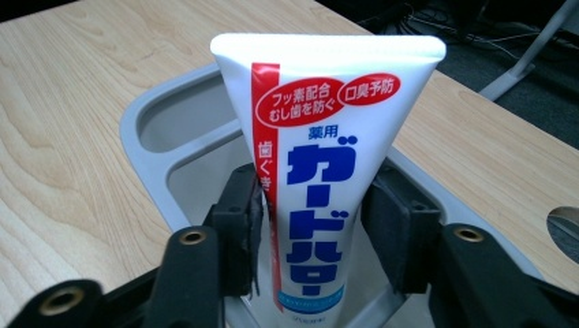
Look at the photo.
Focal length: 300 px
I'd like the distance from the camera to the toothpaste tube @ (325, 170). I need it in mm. 76 mm
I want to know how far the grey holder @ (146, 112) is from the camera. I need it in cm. 11.6 cm
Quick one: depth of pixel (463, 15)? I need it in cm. 156.1 cm
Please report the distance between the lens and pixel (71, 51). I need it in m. 0.316 m
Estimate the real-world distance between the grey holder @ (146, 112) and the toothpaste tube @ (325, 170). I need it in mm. 79 mm
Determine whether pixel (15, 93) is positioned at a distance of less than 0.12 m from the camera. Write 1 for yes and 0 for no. 0
